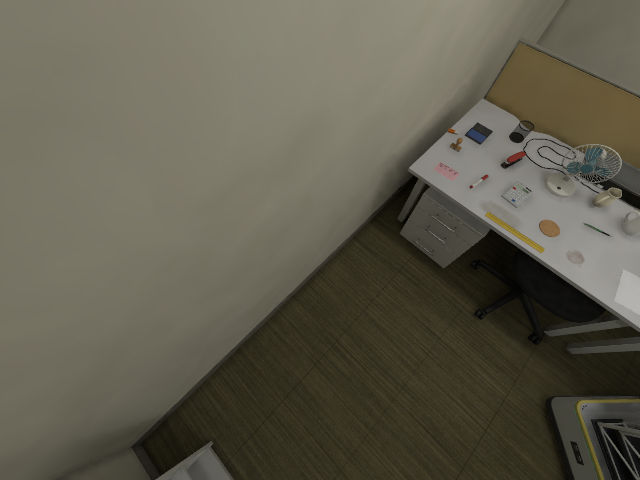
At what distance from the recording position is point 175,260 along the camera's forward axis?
2.528 ft

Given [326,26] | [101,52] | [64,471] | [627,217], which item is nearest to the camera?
[101,52]

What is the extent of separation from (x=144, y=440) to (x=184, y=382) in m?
0.52

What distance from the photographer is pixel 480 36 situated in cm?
138.8

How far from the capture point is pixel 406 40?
0.91 metres

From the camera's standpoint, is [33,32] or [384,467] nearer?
[33,32]

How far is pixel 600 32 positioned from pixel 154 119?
3.51 metres

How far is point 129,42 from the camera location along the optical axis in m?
0.38

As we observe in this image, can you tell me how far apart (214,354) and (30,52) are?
1.57 metres

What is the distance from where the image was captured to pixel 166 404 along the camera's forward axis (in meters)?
1.54

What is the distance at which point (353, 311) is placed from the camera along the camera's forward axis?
6.452 ft

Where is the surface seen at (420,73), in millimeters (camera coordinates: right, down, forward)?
(421, -697, 1152)

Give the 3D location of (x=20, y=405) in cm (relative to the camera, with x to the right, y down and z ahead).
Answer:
(-75.7, 41.8, 69.5)

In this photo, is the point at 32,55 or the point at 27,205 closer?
the point at 32,55

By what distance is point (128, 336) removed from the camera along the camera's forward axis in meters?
0.84

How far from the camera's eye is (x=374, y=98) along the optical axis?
100.2cm

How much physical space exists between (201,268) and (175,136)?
18.99 inches

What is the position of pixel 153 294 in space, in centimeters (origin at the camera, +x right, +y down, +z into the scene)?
(-48.3, 15.8, 79.8)

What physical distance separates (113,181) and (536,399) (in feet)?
7.93

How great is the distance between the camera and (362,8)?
2.187 ft

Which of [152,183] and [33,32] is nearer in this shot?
[33,32]

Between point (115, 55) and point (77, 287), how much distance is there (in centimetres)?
47.5

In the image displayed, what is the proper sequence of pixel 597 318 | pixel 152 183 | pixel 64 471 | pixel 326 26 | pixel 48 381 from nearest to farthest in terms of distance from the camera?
1. pixel 152 183
2. pixel 326 26
3. pixel 48 381
4. pixel 64 471
5. pixel 597 318
